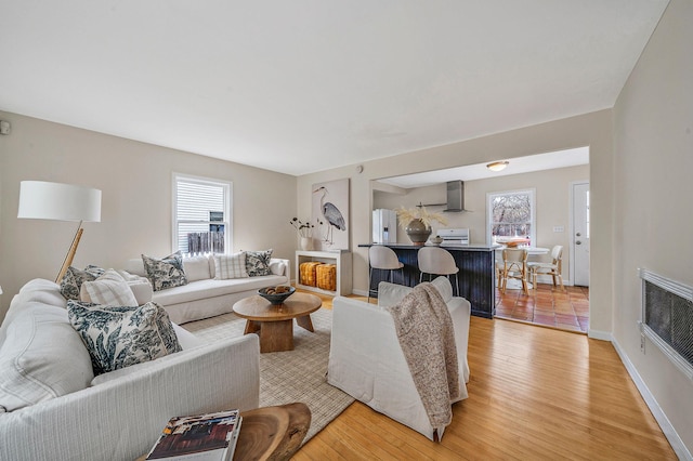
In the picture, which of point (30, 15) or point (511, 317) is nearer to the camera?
point (30, 15)

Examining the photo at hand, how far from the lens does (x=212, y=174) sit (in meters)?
4.37

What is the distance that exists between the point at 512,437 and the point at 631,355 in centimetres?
150

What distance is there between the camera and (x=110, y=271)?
225 cm

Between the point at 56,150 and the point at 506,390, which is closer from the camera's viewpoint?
the point at 506,390

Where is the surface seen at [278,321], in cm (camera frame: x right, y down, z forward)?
(-66, 89, 254)

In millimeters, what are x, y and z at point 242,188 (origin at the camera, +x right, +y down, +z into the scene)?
(-1920, -766, 4777)

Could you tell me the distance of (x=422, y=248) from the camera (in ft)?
11.4

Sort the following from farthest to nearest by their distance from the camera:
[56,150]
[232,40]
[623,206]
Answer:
[56,150] → [623,206] → [232,40]

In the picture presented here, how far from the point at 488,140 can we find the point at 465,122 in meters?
0.59

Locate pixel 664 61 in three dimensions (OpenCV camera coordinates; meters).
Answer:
(1.89, -1.01, 1.54)

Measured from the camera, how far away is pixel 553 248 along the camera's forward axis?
16.2ft

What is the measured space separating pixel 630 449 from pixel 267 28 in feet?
10.4

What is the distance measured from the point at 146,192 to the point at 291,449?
408 cm

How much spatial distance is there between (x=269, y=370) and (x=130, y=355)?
4.28 ft

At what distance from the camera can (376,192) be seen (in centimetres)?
727

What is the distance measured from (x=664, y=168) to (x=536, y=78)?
1.12 meters

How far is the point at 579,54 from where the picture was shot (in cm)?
188

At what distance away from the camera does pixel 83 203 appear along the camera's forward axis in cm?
223

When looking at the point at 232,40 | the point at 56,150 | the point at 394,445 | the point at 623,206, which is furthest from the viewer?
the point at 56,150

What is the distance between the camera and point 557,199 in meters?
5.35

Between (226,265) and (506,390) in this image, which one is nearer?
(506,390)

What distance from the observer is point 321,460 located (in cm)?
134
